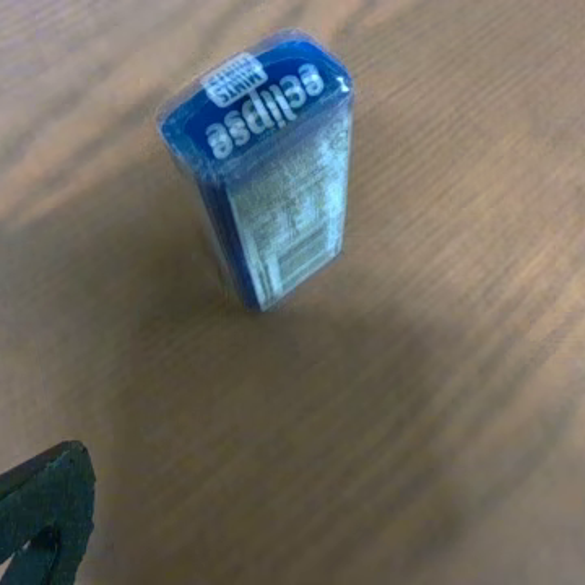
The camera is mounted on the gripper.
Input: In the gripper frame, how far must I translate up or down so I'm aligned with the small blue box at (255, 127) in meters?
Output: Estimate: 0.057 m up.
Input: What direction, left or right, puts the gripper in line with the small blue box?
Output: From what I can see, left.
Input: distance camera the small blue box
Give it in meters.
Output: Depth: 0.104 m.
